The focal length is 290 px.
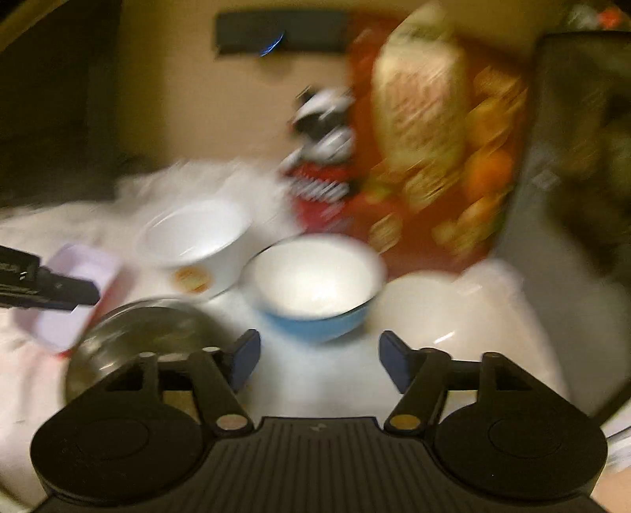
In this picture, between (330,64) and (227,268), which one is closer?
(227,268)

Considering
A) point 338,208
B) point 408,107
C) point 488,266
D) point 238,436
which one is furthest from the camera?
point 488,266

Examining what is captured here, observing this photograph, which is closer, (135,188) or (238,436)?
(238,436)

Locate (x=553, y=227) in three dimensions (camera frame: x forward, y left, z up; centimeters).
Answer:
(33.6, -36.1, 5.4)

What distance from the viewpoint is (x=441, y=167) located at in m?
0.32

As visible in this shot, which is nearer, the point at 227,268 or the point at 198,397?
the point at 198,397

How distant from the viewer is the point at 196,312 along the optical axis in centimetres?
26.3

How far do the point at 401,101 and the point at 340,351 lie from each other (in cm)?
29.1

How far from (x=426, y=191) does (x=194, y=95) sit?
42.2 cm

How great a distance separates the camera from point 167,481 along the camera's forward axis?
1.40 inches

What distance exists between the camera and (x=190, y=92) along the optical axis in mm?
423

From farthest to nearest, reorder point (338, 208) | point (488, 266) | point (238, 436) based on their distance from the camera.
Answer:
point (488, 266)
point (338, 208)
point (238, 436)

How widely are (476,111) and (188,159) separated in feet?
1.61

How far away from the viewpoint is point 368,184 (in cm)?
36.3

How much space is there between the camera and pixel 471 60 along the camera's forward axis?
0.27m

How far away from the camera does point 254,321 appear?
1.099ft

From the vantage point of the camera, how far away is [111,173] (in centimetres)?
37.5

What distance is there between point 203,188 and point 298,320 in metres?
0.33

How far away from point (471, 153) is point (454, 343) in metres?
0.25

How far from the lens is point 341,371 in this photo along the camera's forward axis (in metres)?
0.29

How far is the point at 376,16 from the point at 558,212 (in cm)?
36.8

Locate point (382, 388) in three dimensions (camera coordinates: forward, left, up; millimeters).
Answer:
(273, -66, -128)

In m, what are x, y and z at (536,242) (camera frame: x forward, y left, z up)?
(0.326, -0.308, 0.029)
